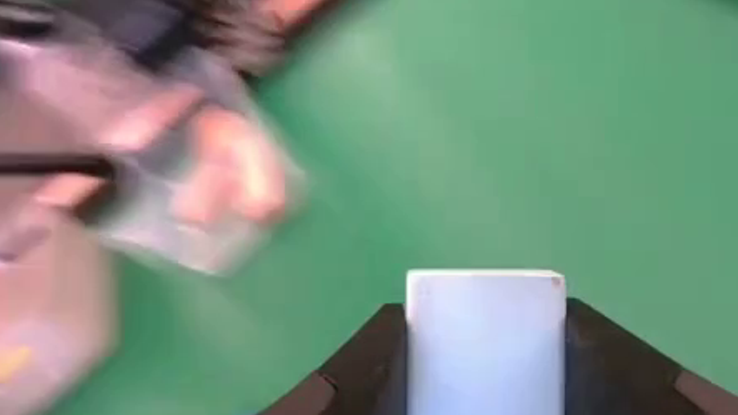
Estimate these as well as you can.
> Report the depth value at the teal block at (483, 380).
Estimated at 3.6 in.
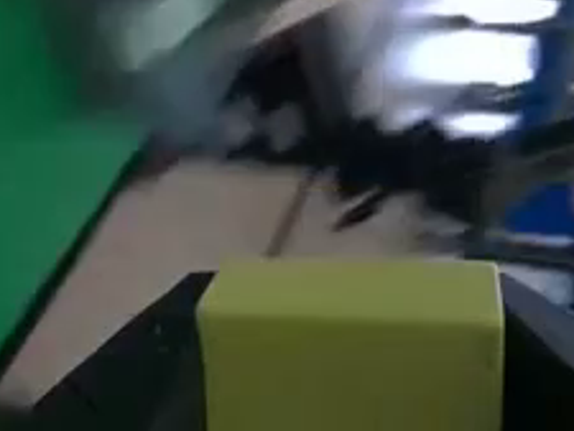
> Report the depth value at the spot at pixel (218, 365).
Estimated at 3.6 in.
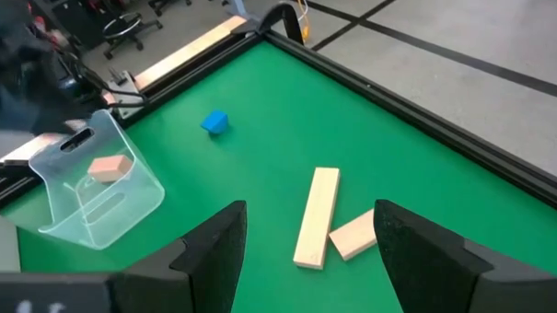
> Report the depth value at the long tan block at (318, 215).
Estimated at 12.9 in.
